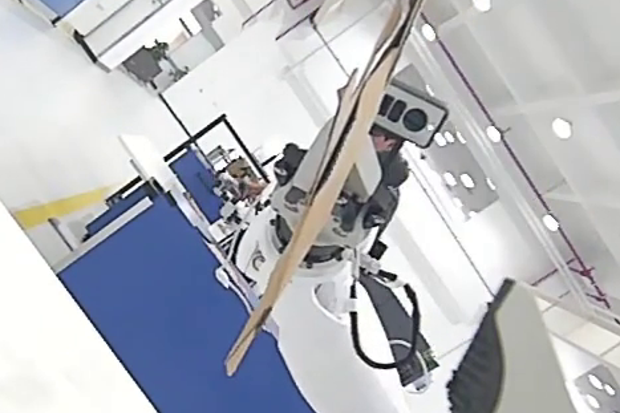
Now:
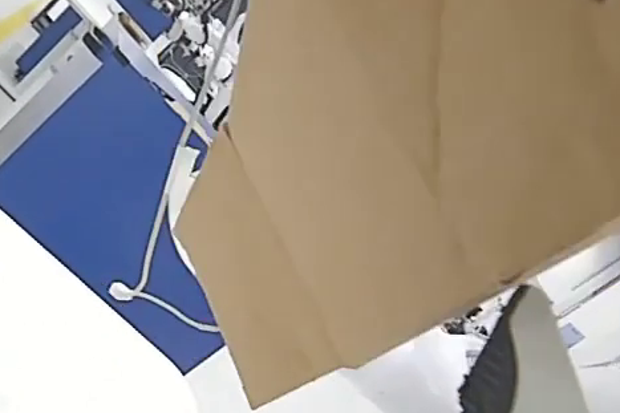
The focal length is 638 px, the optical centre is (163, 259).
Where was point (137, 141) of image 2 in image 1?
[174, 273]
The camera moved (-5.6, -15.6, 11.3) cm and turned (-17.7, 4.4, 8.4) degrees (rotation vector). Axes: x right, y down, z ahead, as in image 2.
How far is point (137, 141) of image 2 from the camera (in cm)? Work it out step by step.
Same point in image 1: (174, 273)
Lens distortion: small
With the camera's turn undone = (174, 273) rotated by (17.7, -4.4, -8.4) degrees = (111, 73)
Parallax in y = 73 − 141 = -68 px
Pixels from centre = 73 − 259 = -186 px
Depth = (focal length × move down − pixels from centre × move ahead) ÷ parallax = (638 × (-15.6) − (-186) × 11.3) ÷ (-68) = (-9952.8 − (-2101.8)) ÷ (-68) = -7851 ÷ (-68) = 115.5 cm
